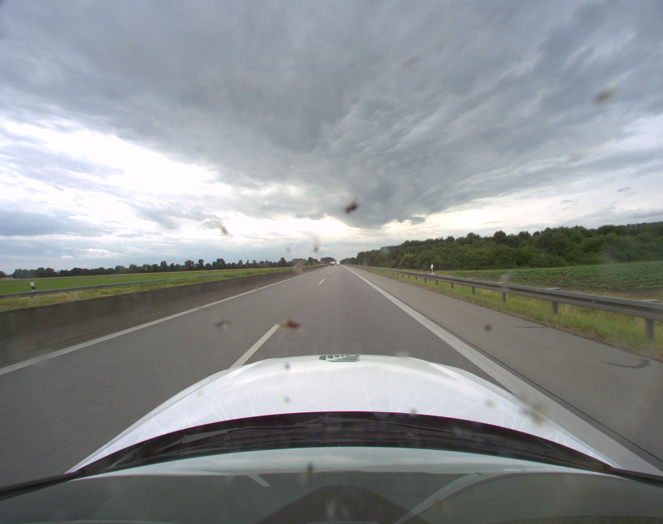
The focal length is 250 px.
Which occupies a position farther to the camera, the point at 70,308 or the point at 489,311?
the point at 489,311

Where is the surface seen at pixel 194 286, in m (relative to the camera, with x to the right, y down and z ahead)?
(-5.59, 1.03, 9.78)

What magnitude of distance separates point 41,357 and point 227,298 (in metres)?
7.27

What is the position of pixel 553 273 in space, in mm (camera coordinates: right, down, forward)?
(37191, 2199, 42460)

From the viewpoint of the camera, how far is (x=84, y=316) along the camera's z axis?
5538 mm

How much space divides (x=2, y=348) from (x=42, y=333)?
62 cm

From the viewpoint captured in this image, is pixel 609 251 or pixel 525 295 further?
pixel 609 251

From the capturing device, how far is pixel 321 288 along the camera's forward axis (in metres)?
15.2

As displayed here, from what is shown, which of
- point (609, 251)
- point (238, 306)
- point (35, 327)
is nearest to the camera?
point (35, 327)

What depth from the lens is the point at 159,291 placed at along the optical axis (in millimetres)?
7936

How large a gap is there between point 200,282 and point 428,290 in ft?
35.9

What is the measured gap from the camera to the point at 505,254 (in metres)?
62.4

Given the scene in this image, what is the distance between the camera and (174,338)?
5329 millimetres

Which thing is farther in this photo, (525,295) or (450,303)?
(450,303)

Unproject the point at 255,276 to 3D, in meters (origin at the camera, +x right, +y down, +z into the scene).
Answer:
(-5.45, 1.04, 16.79)

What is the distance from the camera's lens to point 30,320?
4.59 m

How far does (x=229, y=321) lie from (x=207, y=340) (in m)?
1.78

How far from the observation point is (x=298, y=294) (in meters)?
12.7

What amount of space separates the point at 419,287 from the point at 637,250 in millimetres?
100532

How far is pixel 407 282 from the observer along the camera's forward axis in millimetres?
17780

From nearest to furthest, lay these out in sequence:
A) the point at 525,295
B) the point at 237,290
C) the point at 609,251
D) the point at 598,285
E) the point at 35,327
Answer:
the point at 35,327, the point at 525,295, the point at 237,290, the point at 598,285, the point at 609,251

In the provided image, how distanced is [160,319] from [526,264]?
76360mm

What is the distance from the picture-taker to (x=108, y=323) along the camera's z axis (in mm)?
5990
